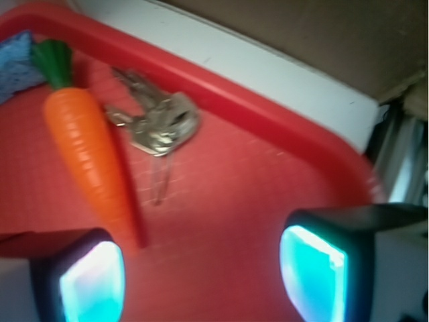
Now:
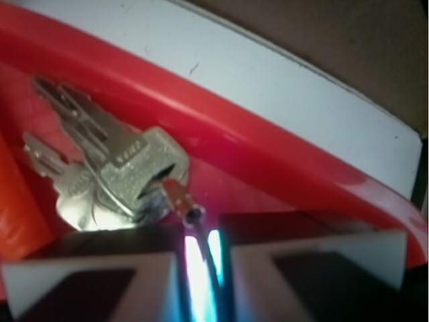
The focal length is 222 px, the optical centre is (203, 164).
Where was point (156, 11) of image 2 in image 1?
[183, 25]
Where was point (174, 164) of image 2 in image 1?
[189, 111]
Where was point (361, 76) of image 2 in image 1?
[319, 59]
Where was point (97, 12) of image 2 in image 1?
[147, 27]
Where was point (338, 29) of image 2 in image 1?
[295, 29]
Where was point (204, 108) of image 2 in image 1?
[204, 79]
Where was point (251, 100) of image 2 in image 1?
[241, 78]
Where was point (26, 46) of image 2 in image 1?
[111, 48]
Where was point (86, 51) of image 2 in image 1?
[144, 51]
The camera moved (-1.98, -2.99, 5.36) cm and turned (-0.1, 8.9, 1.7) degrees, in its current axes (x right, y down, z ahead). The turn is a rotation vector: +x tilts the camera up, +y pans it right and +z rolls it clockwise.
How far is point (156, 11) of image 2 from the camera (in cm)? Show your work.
Match in image 1: (183, 25)
Lens distortion: too large to triangulate
Depth by eye ≈ 9.3 cm
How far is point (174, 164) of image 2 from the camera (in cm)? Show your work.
Match in image 1: (189, 111)
Lens distortion: small
With the camera's turn undone = (189, 111) rotated by (0.1, -8.9, -1.7) degrees = (152, 110)
Parallax in y = 110 - 164 = -54 px
Pixels from centre = 110 - 164 = -54 px
Depth = (focal length · move down - pixels from centre · move ahead) / parallax = (222 · (-2.99) - (-54) · 5.36) / (-54) = (-663.78 - (-289.44)) / (-54) = -374.34 / (-54) = 6.9 cm
